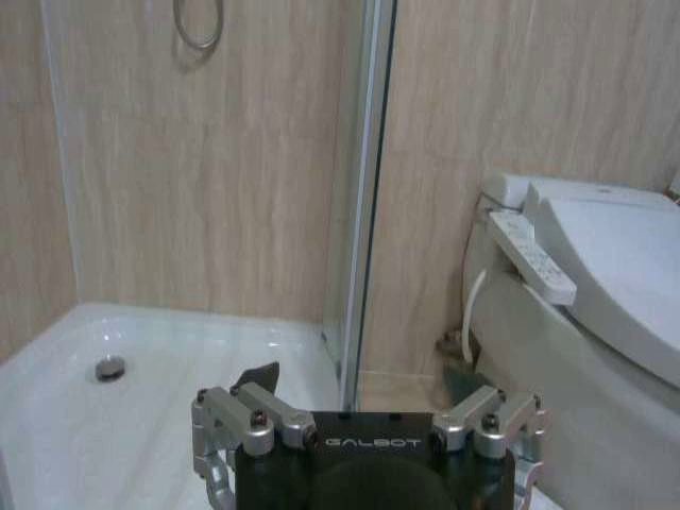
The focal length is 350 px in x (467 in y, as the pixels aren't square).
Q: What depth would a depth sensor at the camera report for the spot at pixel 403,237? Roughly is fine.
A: 1.14 metres
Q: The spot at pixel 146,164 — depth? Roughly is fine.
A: 1.01 metres
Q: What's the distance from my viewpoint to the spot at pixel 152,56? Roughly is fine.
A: 0.95 metres
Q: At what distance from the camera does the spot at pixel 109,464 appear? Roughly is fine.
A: 0.74 metres
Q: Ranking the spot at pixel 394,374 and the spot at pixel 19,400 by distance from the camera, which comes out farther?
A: The spot at pixel 394,374
